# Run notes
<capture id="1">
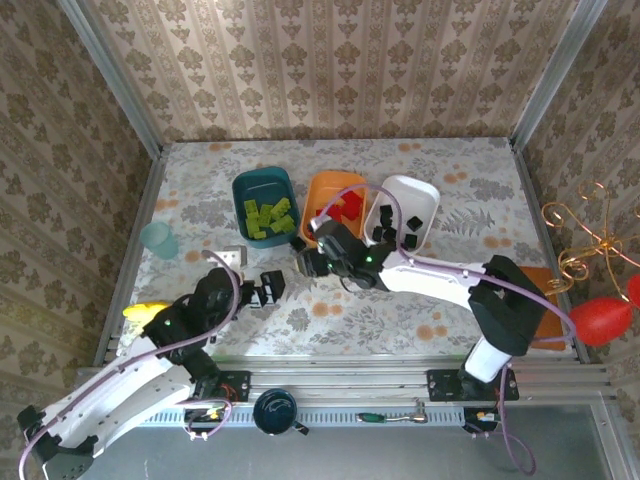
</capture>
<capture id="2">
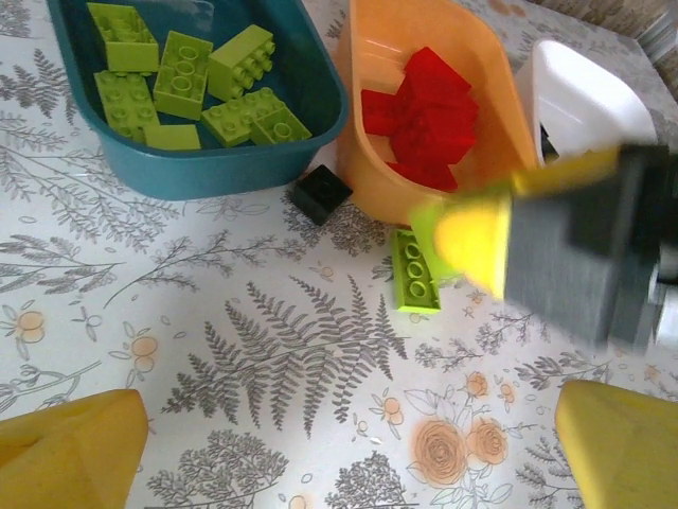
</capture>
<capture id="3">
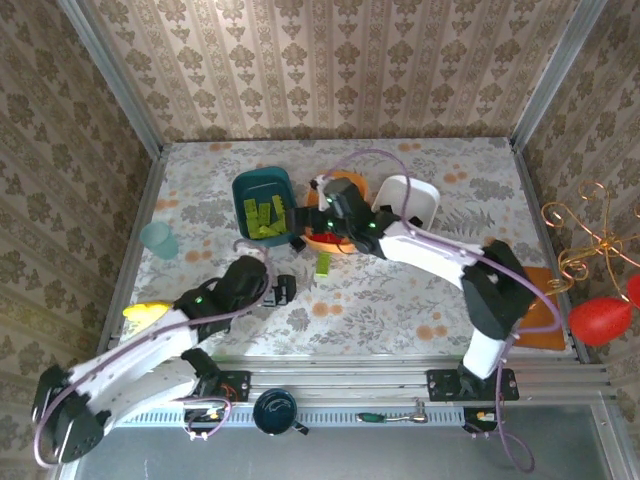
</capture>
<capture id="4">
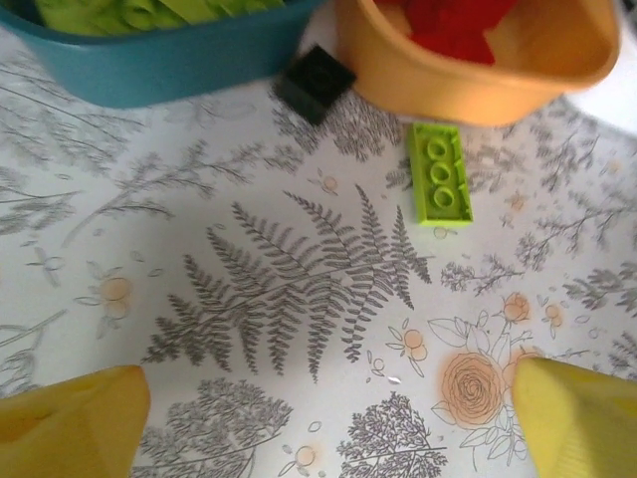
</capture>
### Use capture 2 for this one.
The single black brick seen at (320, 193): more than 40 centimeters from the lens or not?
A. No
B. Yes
A

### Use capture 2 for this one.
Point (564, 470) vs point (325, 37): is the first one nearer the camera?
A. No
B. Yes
B

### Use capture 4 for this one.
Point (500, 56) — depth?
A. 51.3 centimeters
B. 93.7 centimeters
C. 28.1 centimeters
C

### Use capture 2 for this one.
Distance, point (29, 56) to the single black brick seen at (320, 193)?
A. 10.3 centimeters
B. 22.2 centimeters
B

